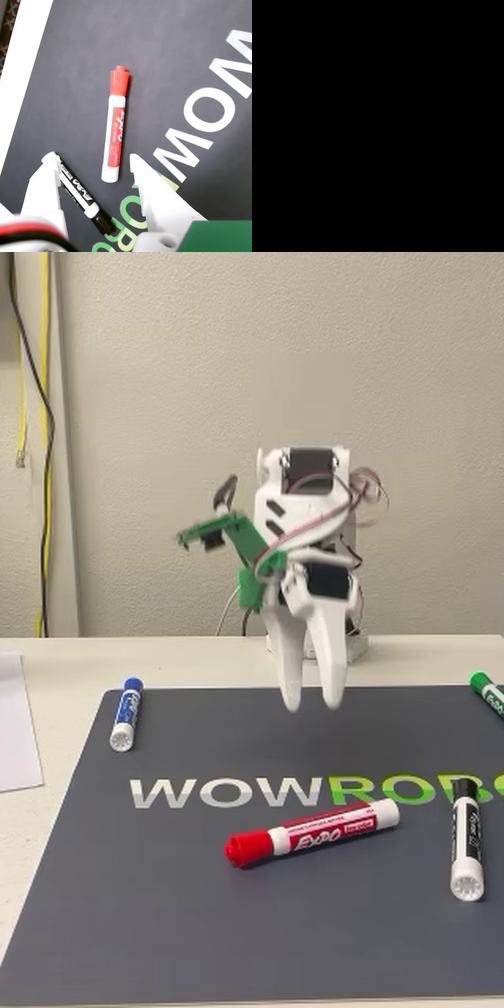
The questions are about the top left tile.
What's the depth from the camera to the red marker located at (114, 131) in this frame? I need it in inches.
6.4 in
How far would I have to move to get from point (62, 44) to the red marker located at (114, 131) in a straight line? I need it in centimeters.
14.9 cm
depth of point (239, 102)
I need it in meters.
0.134 m
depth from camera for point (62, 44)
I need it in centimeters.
18.2 cm
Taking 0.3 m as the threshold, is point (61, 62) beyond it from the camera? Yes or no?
no
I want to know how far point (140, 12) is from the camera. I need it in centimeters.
14.4 cm
